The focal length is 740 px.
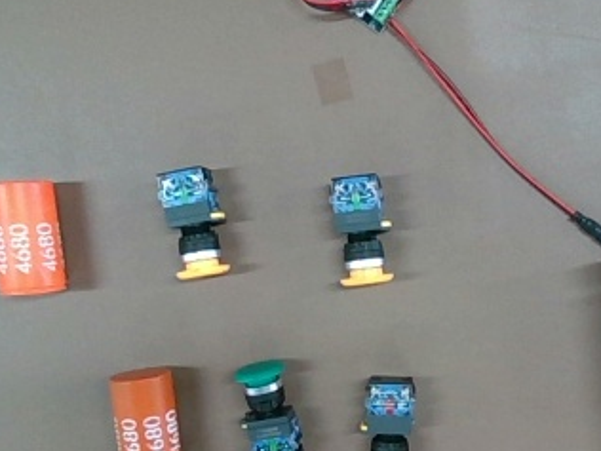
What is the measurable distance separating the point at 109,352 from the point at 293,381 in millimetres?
146

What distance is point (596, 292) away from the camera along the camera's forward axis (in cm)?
52.4

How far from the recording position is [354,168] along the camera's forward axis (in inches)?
21.68

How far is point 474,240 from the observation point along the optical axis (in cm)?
53.8

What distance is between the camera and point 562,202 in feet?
1.726

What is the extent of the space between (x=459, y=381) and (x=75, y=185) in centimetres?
32.6

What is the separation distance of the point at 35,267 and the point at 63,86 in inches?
5.39

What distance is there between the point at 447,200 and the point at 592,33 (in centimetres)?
15.5

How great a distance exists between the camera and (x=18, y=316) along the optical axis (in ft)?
1.951

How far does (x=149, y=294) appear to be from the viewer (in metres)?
0.579

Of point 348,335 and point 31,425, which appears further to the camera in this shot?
point 31,425

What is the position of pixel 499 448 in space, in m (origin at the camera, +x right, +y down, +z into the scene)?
(0.152, 0.170, 0.538)

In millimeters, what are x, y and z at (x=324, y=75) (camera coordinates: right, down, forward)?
(19, -107, 552)

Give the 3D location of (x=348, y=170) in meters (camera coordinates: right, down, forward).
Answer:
(0.037, -0.040, 0.552)

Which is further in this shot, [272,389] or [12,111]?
[12,111]

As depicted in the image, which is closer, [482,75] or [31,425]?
[482,75]

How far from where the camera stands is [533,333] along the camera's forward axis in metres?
0.532

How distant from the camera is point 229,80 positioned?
1.847 feet

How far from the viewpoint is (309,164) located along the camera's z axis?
0.556m

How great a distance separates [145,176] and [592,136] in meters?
0.330

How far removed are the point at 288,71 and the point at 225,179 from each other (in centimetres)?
9.1
